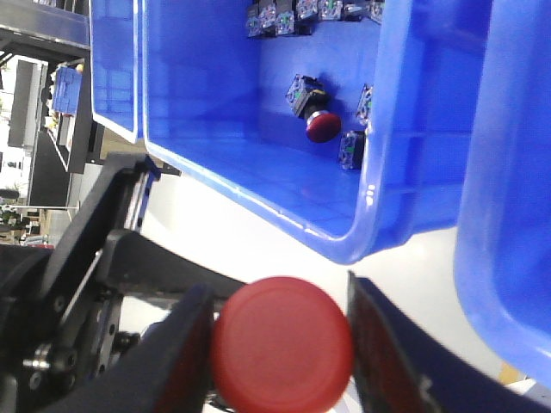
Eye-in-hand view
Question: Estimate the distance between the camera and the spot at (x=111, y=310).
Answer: About 16.5 centimeters.

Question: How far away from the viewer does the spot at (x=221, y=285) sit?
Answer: About 16.2 centimeters.

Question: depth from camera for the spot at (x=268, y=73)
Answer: About 57.7 centimeters.

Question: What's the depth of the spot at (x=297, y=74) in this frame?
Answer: About 52.1 centimeters.

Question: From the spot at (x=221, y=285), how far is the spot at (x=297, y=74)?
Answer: About 40.6 centimeters.

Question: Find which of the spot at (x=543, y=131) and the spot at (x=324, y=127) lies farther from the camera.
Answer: The spot at (x=324, y=127).

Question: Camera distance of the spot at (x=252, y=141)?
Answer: About 60.1 centimeters.

